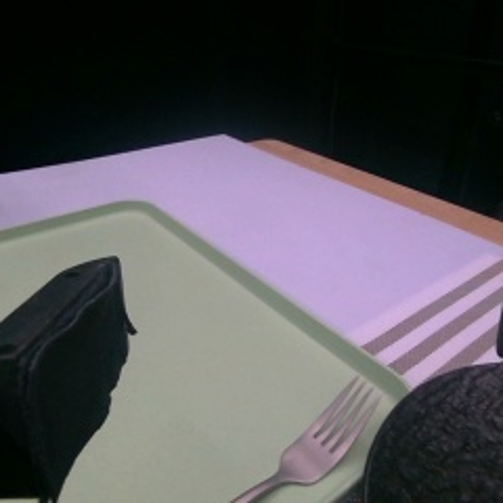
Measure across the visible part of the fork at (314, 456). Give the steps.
Physical size ~ 2.3 cm
Endpoints: (296, 438), (329, 471)
Size in pixels = sqrt((329 - 296)**2 + (471 - 438)**2) = 47 px
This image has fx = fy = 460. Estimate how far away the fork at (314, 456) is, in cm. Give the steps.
Depth = focal length * physical size / size in pixels = 460 * 2.3 / 47 = 22.5 cm
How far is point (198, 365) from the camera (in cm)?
29.0
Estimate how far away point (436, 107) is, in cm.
157.5
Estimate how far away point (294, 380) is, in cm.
27.9
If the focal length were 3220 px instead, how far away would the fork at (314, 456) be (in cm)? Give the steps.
Depth = focal length * physical size / size in pixels = 3220 * 2.3 / 47 = 157.6 cm
